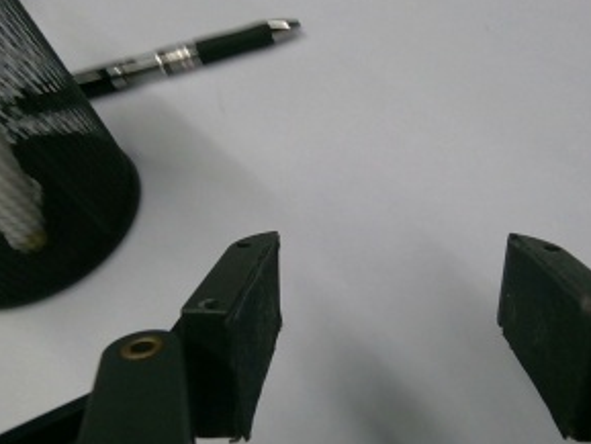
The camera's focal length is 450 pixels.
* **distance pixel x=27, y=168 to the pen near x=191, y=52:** 11cm
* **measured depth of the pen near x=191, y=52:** 23cm
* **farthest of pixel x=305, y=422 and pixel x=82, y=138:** pixel x=82, y=138
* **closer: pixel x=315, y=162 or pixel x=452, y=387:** pixel x=452, y=387
